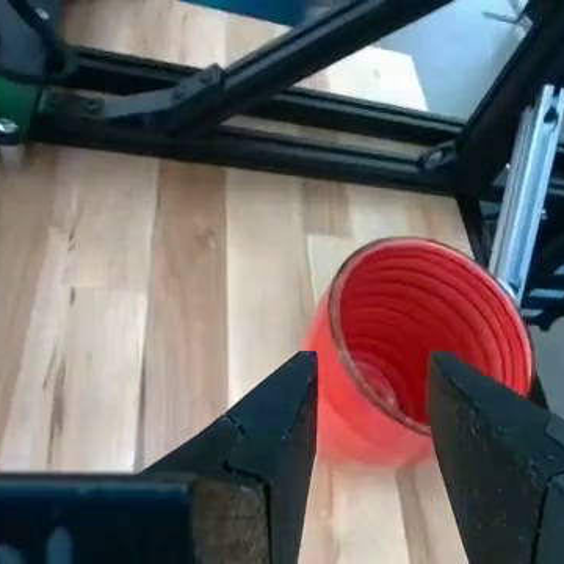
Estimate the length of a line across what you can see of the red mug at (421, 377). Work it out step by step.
Physical span ≈ 8.7 cm
Edge pixels: (405, 238), (431, 453)
Span in pixels = √((431 - 405)² + (453 - 238)²) = 217 px
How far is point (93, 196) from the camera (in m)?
0.30
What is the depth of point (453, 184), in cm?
39.4
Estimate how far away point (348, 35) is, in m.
0.27
